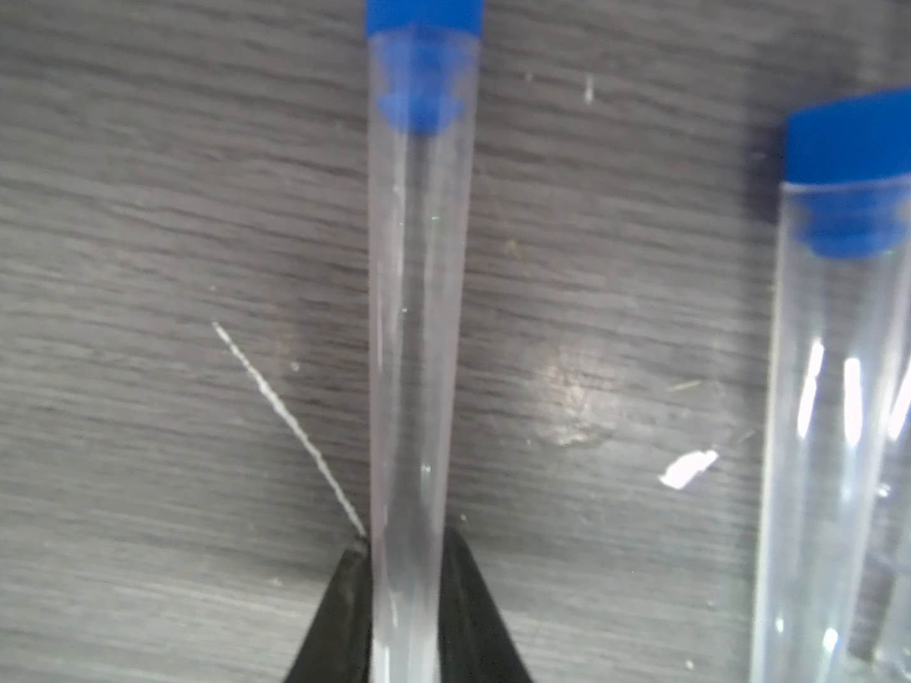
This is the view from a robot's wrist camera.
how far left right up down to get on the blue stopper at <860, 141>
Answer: 6.4 centimetres to the right and 8.3 centimetres up should do it.
